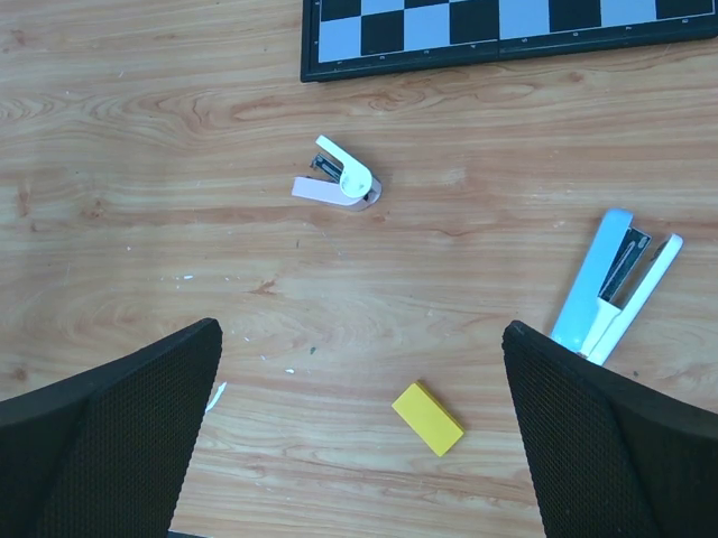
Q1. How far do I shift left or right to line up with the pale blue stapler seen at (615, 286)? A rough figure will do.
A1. Right: 0.16m.

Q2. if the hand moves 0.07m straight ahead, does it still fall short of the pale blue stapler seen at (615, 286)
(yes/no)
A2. Yes.

